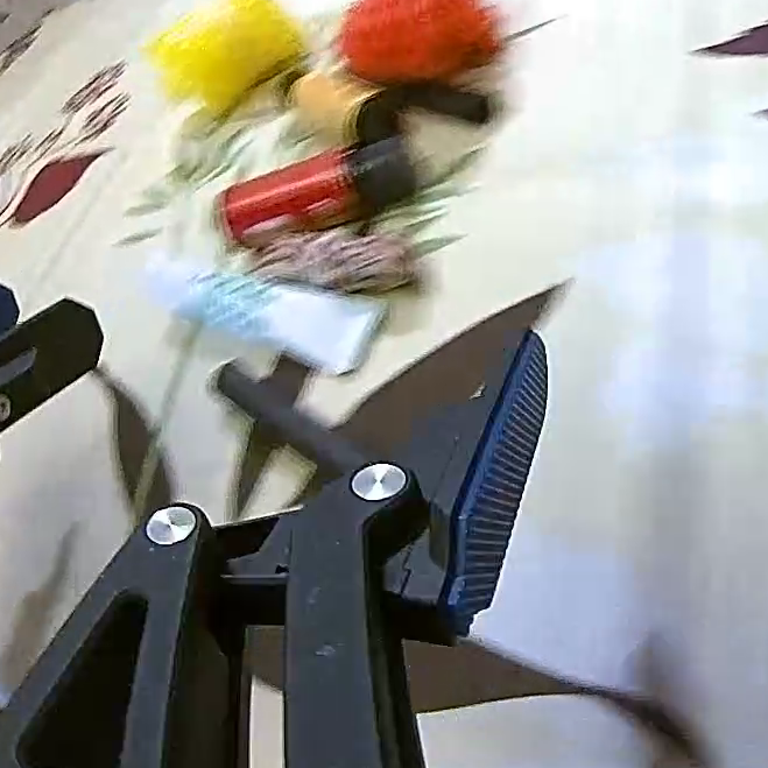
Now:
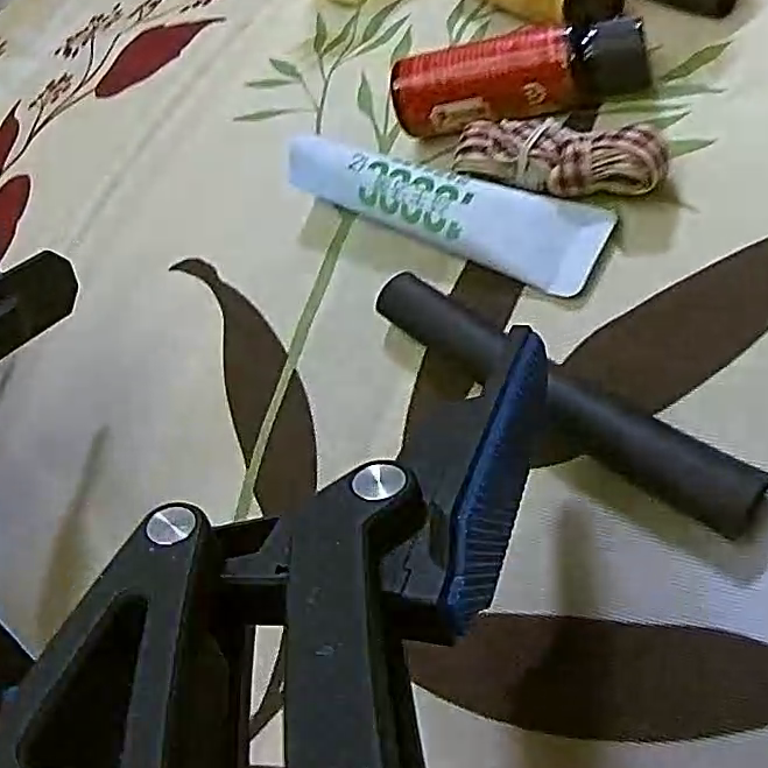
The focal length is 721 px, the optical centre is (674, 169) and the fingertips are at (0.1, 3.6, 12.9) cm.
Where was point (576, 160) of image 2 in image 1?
[343, 264]
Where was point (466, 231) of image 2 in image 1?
[272, 326]
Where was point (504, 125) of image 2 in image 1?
[303, 237]
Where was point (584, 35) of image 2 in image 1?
[361, 155]
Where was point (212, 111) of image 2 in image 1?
[102, 235]
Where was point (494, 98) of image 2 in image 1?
[298, 214]
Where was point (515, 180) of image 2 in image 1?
[310, 281]
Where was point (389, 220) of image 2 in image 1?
[220, 322]
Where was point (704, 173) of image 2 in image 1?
[451, 264]
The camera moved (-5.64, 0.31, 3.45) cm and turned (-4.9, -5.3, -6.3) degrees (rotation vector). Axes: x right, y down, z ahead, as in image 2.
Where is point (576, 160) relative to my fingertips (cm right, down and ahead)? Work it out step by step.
Match in image 1: (343, 264)
Lens distortion: too large to triangulate
Depth by eye ≈ 16.9 cm
Right of the camera = (x - centre x) × depth / focal length = (576 - 674) × 16.9 / 721 = -2.3 cm
Down from the camera = (y - centre y) × depth / focal length = (160 - 169) × 16.9 / 721 = -0.2 cm
From the fingertips = (right, down, depth) - fingertips = (-2.3, -0.2, 16.9) - (0.1, 3.6, 12.9) = (-2.4, -3.8, 4.0) cm
Between the fingers? no
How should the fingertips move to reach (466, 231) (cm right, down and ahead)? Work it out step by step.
Match in image 1: (272, 326)
Lens distortion: too large to triangulate
Depth by eye ≈ 16.6 cm
Right of the camera = (x - centre x) × depth / focal length = (466 - 674) × 16.6 / 721 = -4.8 cm
Down from the camera = (y - centre y) × depth / focal length = (231 - 169) × 16.6 / 721 = 1.4 cm
From the fingertips = (right, down, depth) - fingertips = (-4.8, 1.4, 16.6) - (0.1, 3.6, 12.9) = (-4.9, -2.2, 3.7) cm
Between the fingers? no
